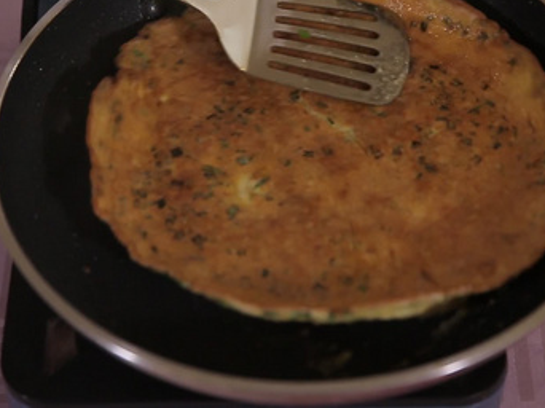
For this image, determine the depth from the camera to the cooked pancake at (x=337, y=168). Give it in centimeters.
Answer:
58.7 cm
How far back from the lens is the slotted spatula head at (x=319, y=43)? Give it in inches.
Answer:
24.6 in
